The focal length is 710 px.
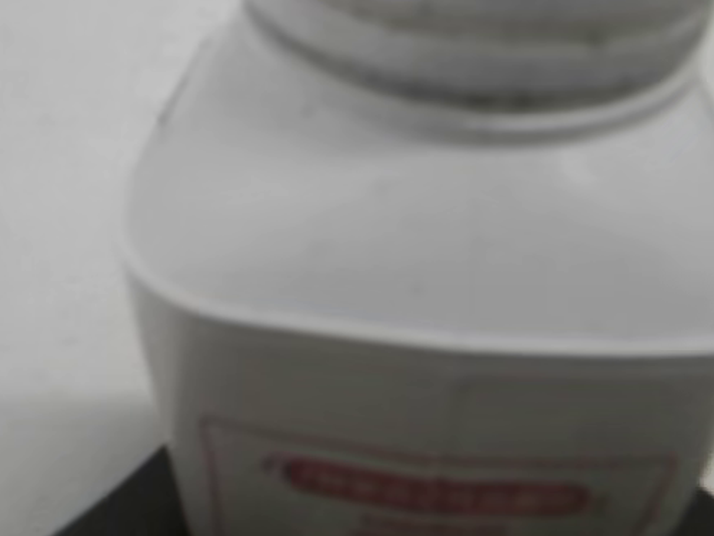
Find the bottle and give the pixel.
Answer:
(456, 303)

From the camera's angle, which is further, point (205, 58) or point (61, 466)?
point (205, 58)

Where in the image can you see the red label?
[434,493]

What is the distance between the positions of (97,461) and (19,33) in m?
0.179

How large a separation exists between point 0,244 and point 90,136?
0.156ft

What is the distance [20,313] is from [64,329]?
0.039 ft

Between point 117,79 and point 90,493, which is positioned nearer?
point 90,493

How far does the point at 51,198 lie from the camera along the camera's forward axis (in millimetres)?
199

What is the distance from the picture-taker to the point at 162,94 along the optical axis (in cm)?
23.5

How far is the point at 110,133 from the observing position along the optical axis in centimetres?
21.9

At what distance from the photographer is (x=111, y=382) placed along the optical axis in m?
0.159

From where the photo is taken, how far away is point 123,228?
0.181 meters

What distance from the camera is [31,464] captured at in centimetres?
14.6

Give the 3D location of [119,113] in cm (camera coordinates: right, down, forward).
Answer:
(-7.5, -4.9, 22.7)

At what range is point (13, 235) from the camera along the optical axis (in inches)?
7.42

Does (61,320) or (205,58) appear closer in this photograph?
(61,320)

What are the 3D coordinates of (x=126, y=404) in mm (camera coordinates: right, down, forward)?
(-49, 29, 156)

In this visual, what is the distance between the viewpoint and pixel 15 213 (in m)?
0.194
